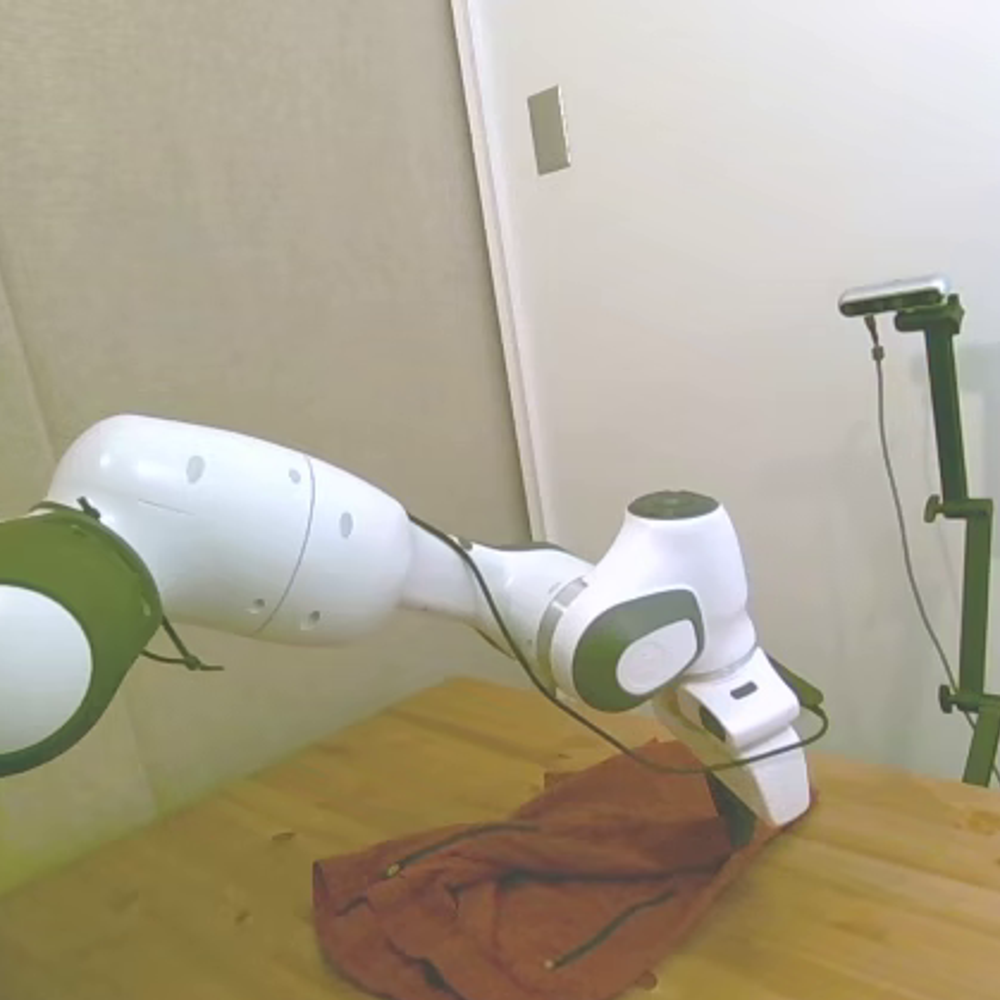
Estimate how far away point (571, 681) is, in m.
0.654
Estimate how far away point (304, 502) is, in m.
0.492
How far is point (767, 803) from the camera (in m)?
0.711
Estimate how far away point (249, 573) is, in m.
0.477
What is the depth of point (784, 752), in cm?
70.6
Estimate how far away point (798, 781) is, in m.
0.714
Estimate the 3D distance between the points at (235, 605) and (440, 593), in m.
0.209
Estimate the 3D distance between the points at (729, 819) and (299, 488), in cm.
51.1
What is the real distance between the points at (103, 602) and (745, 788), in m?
0.506
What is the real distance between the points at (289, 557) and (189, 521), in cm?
5.2
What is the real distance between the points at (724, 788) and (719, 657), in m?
0.158
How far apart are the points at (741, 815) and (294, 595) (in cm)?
47.7
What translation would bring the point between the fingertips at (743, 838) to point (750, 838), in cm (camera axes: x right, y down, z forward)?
0.5, -0.3, -0.9
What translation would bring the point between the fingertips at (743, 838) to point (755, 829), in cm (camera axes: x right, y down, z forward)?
0.9, -1.2, -1.3
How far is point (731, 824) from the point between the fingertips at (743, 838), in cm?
3.0
